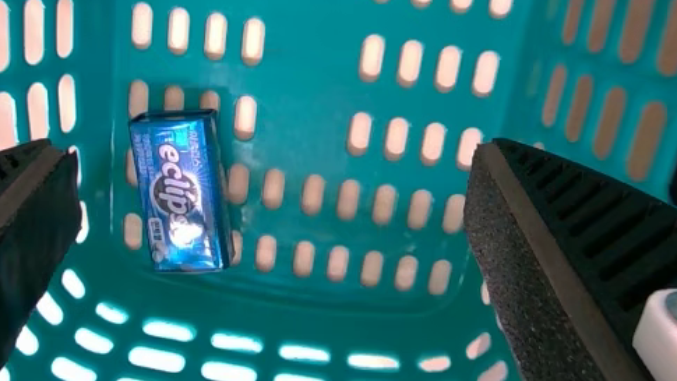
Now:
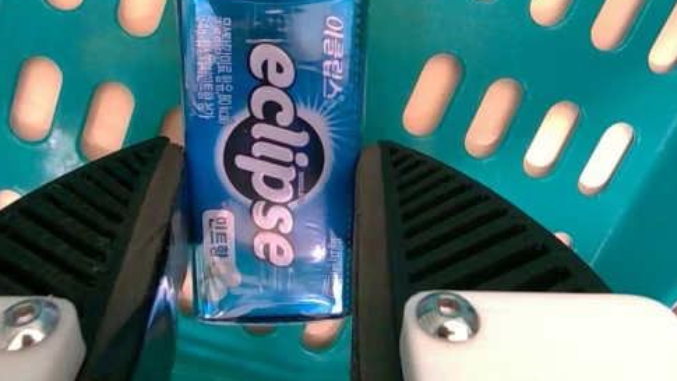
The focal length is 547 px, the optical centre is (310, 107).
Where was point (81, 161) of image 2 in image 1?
hidden
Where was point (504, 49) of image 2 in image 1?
[391, 102]
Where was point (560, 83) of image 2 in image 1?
[427, 113]
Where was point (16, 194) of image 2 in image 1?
hidden
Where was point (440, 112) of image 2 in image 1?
[367, 141]
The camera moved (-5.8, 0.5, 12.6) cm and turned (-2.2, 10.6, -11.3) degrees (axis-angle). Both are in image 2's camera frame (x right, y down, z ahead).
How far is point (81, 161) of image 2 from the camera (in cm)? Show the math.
In image 1: hidden, so can't triangulate
Depth by eye: about 14.0 cm
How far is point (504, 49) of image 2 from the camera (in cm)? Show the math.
In image 1: (391, 102)
Lens distortion: small
Corrected for the turn = (391, 102) rotated by (2.2, -10.6, 11.3) degrees = (291, 87)
Shift in x = 291 - 504 = -213 px
Pixels from centre = 291 - 310 = -19 px
Depth = (focal length * move right - pixels from centre * move ahead) / shift = (547 * (-5.8) - (-19) * 12.6) / (-213) = (-3172.6 - (-239.4)) / (-213) = -2933.2 / (-213) = 13.8 cm
